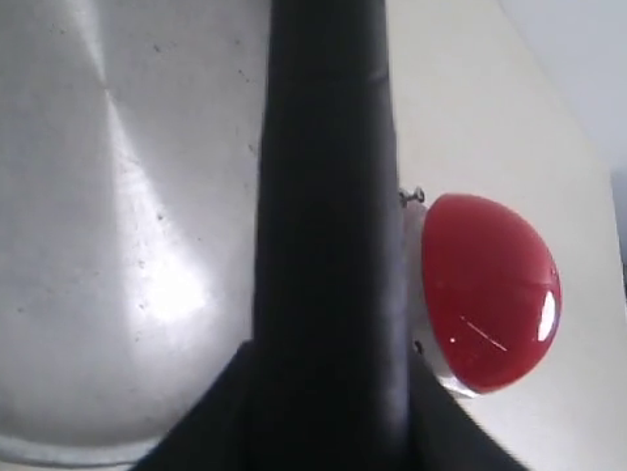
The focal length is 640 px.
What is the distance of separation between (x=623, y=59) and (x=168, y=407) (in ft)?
2.004

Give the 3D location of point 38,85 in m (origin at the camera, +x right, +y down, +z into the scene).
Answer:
(-0.071, -0.039, 0.169)

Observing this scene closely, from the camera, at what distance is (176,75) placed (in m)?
0.211

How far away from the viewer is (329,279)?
0.248 feet

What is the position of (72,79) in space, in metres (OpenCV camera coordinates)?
(-0.066, -0.043, 0.178)

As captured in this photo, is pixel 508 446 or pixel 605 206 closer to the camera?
pixel 508 446

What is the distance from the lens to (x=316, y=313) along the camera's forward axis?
0.075 meters

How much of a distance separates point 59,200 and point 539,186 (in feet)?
1.628

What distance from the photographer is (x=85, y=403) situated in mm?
162

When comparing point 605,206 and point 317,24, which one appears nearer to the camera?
point 317,24

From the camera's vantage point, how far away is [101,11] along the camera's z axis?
18.8 cm

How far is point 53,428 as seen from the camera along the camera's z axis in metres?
0.149

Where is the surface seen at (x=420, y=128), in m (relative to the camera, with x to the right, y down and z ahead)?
(0.064, -0.063, 0.379)

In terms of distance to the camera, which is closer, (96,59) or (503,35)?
(96,59)

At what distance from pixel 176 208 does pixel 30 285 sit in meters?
0.054

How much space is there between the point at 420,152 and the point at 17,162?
0.255 meters

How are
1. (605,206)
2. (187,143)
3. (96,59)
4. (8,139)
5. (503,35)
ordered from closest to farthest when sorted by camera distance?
(8,139) < (96,59) < (187,143) < (503,35) < (605,206)

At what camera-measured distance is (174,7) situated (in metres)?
0.214

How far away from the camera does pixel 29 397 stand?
15.1cm

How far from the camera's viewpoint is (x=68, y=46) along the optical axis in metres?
0.178

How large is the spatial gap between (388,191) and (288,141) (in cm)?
1.4

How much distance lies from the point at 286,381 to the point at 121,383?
112 millimetres

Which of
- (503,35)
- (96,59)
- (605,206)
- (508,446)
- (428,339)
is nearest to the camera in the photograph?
(96,59)
